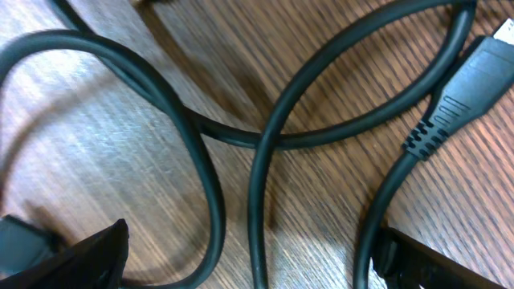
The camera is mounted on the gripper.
I need to center on the plug seen at (477,81). Shift left or right? right
Looking at the wrist camera feed, what's the up/down separation between the plug seen at (477,81) and the gripper's pointing line? (in meters) up by 0.06
